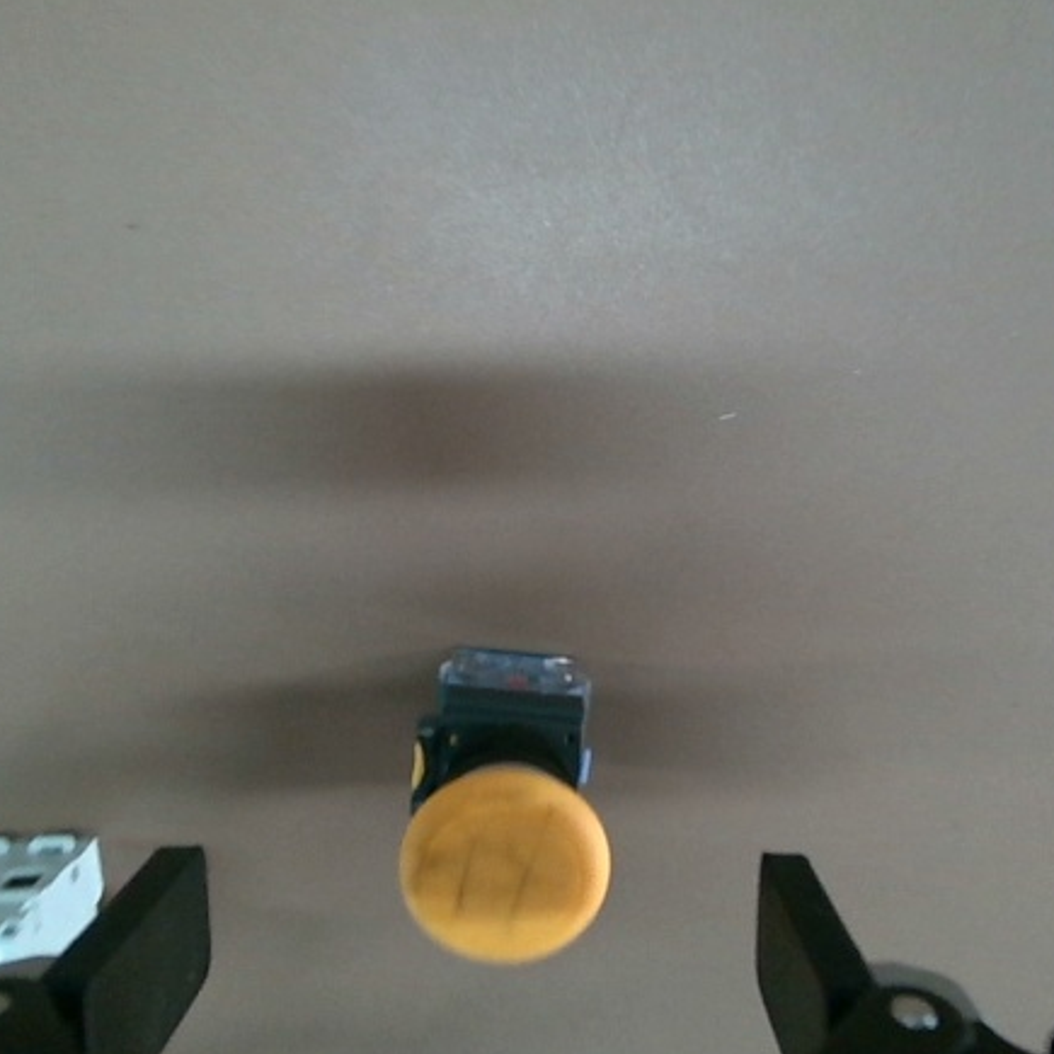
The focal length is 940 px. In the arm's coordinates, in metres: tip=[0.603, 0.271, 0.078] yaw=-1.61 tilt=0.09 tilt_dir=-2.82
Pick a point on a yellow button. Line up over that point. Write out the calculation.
Yellow button: at (507, 858)
Going straight down, the gripper lands at: (492, 864)
Error right in the picture ≈ 0.003 m
Error up in the picture ≈ 0.001 m
Picture right, in the arm's axes = (cos(yaw), sin(yaw)) = (cos(-1.61), sin(-1.61)) = (-0.039, -0.999)
Picture up, in the arm's axes = (-sin(yaw), cos(yaw)) = (0.999, -0.039)
Move = error right × picture right + error up × picture up = 0.003 × (-0.039, -0.999) + 0.001 × (0.999, -0.039) = (0.001, -0.003) m
New position = tip + move = (0.603, 0.271) + (0.001, -0.003) = (0.604, 0.268) m
Distance to move = √(0.001² + (-0.003)²) = 0.003 m
Lined up to begin with (within 0.02 m)? 0.003 < 0.02, so yes
